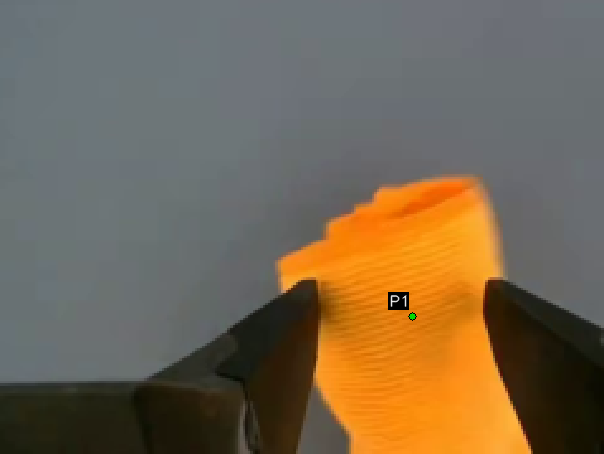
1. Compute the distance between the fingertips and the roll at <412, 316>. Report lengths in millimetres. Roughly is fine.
7
